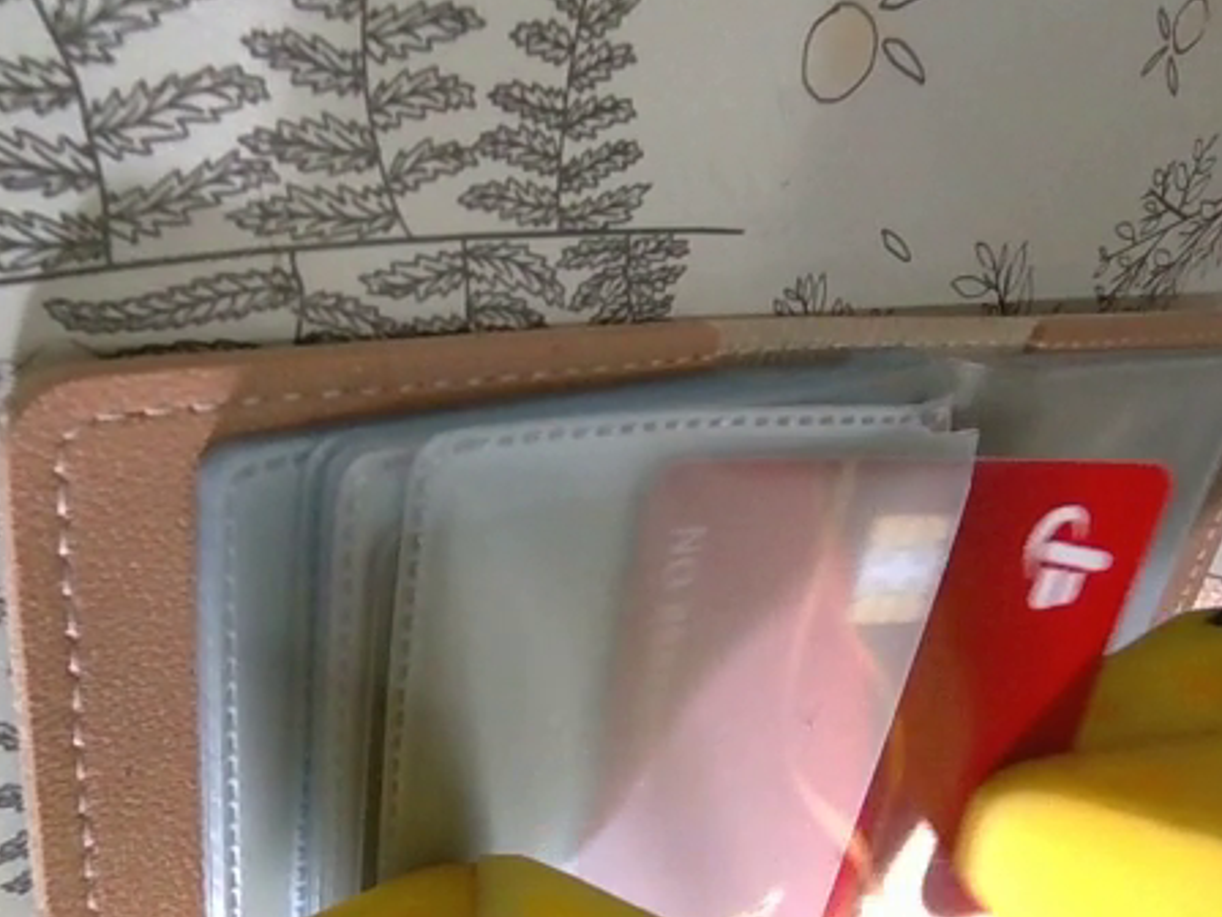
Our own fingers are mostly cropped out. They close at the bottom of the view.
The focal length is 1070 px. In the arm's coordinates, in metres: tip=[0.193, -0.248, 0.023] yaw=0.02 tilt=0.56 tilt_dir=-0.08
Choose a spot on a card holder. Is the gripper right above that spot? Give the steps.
Card holder: pixel (121, 689)
Spot straight below the gripper: (408, 829)
Gap right in the picture: about -0.024 m
Gap up in the picture: about 0.029 m
Picture right, in the arm's axes = (cos(yaw), sin(yaw)) = (cos(0.02), sin(0.02)) = (1.000, 0.020)
Picture up, in the arm's axes = (-sin(yaw), cos(yaw)) = (-0.020, 1.000)
Move = gap right * picture right + gap up * picture up = -0.024 * (1.000, 0.020) + 0.029 * (-0.020, 1.000) = (-0.025, 0.029) m
Goal = tip + move = (0.193, -0.248) + (-0.025, 0.029) = (0.168, -0.219) m
Length of the move = sqrt((-0.025)^2 + 0.029^2) = 0.038 m
Lined up (within 0.02 m)? 0.038 >= 0.02, so no
